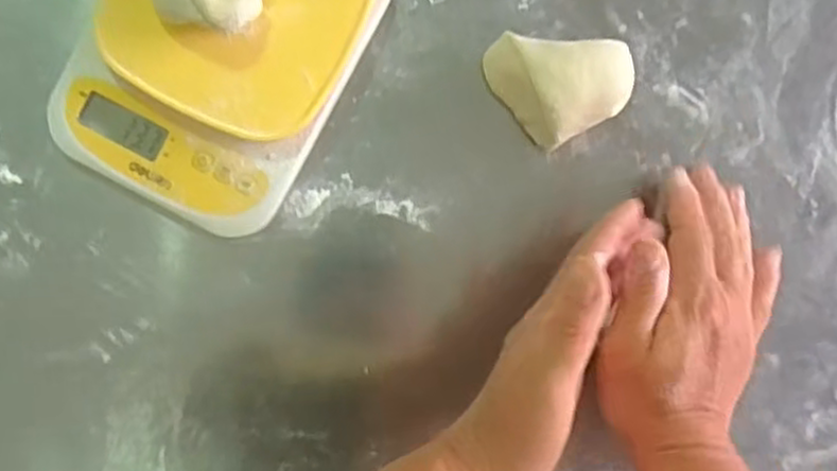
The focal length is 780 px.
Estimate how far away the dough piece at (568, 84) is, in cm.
46.0
